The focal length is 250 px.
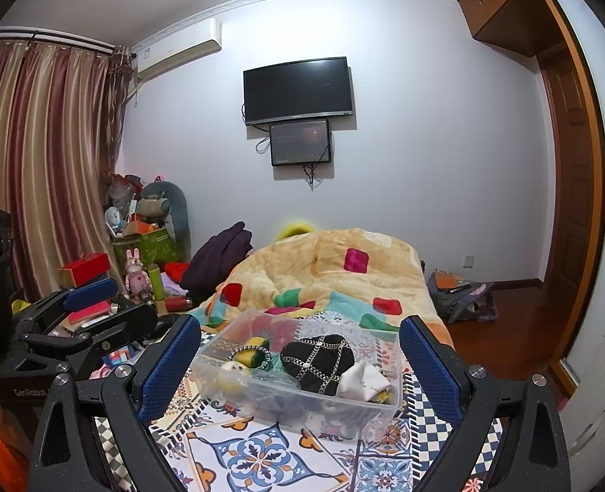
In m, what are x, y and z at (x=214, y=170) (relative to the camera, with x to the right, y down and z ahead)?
(-0.653, -0.561, 1.740)

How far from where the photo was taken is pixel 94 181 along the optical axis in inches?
55.91

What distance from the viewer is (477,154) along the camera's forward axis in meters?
1.363

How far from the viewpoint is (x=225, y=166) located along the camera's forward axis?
171.9 cm

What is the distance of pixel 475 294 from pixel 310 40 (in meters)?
1.990

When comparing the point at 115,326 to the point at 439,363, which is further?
the point at 115,326

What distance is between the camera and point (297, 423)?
246 mm

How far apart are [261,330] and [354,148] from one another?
141.9 cm

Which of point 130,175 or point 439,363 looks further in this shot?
point 130,175

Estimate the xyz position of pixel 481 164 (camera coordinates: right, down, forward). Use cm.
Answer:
(125.6, -57.5, 137.6)

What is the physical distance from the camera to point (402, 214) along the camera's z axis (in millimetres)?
1595

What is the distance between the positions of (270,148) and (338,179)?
490 millimetres

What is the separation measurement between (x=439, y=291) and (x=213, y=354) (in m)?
1.413

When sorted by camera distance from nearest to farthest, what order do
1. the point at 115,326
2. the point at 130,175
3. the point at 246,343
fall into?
the point at 115,326, the point at 246,343, the point at 130,175

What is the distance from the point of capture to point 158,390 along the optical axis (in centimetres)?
6.3

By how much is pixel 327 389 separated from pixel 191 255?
1944mm

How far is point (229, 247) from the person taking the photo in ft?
3.513

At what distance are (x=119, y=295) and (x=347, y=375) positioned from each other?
36.32 inches

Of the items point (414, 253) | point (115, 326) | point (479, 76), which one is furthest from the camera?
point (479, 76)

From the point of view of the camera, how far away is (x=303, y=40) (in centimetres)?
136.3

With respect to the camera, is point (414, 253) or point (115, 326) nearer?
point (115, 326)

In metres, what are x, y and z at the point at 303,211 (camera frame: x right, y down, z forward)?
(0.007, -0.238, 1.716)

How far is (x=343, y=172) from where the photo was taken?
1594 mm
